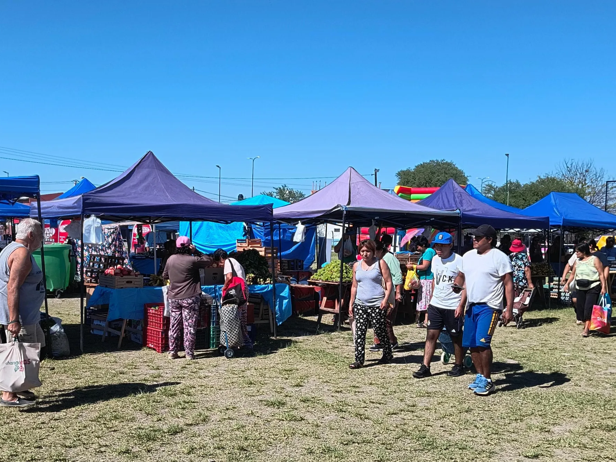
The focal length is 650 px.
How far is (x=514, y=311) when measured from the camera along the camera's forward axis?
1132 centimetres

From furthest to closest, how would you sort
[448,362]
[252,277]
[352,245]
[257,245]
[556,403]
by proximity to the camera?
[257,245] → [352,245] → [252,277] → [448,362] → [556,403]

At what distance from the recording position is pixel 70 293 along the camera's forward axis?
16439 mm

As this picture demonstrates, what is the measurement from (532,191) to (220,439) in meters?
59.6

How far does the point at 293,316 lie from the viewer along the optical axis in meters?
12.6

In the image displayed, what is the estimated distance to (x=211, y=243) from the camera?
2460 cm

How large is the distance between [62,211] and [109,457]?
5501 mm

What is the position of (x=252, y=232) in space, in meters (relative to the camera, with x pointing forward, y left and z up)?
(24.75, 2.10, -0.05)

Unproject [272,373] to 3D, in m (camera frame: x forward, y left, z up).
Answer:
(7.56, 0.41, -1.67)

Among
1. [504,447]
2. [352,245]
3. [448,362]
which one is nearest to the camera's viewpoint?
[504,447]

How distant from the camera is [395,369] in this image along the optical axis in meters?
7.83

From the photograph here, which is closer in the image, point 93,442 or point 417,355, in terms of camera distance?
point 93,442

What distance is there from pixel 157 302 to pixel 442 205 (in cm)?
777

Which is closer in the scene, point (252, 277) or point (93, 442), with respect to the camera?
point (93, 442)

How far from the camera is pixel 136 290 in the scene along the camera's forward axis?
29.7 ft

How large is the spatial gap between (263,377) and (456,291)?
2.38m

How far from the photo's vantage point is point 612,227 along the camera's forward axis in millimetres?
16522

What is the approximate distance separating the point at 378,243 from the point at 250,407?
13.5ft

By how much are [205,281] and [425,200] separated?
774 cm

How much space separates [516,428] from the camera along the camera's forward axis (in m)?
5.43

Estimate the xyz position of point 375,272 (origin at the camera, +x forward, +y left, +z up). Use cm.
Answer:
(774, -82, -50)

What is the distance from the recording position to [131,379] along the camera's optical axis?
7.14 meters

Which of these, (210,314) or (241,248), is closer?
(210,314)
